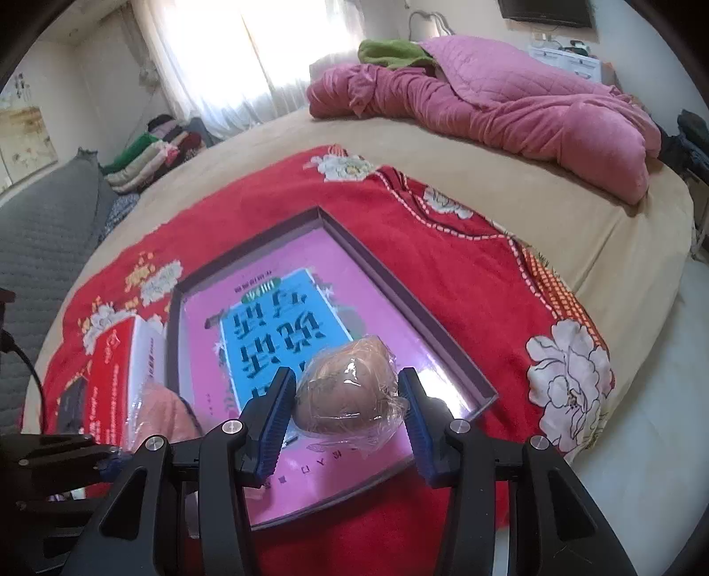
The offset in depth of point <461, 282> relative to the pink tray near <443, 345> is 45 millimetres.
From the viewpoint of this photo, the red flowered blanket near <420, 221> is 307 millimetres away.
In camera coordinates, point <297, 316> has a depth of 257 millimetres.
